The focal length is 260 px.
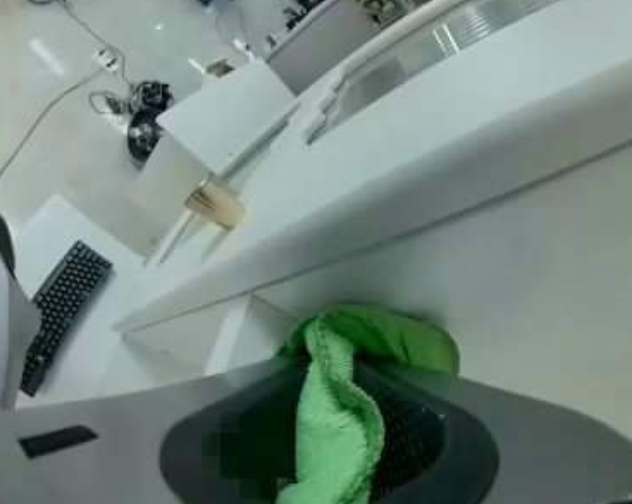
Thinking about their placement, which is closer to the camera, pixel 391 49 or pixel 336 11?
pixel 391 49

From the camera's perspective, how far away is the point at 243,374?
0.292ft

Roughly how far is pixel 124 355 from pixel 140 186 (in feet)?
4.426

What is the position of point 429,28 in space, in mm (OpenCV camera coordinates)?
(95, -193, 166)

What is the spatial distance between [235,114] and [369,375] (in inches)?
59.11

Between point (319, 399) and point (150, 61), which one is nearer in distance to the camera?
point (319, 399)

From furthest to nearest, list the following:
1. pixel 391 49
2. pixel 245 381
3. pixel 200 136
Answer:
pixel 200 136 > pixel 391 49 > pixel 245 381

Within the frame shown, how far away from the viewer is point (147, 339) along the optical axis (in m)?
0.275

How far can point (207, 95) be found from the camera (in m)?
1.180

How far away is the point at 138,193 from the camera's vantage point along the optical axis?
4.420 feet

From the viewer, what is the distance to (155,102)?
1.657 meters

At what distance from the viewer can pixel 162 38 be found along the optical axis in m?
1.796

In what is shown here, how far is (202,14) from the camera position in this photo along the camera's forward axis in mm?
2136

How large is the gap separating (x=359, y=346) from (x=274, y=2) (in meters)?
4.284

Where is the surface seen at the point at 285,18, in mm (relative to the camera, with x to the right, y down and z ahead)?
(-498, -3196, 2802)

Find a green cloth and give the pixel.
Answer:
(328, 467)

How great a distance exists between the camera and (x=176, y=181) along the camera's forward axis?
1.177 metres

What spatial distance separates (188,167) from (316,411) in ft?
4.121
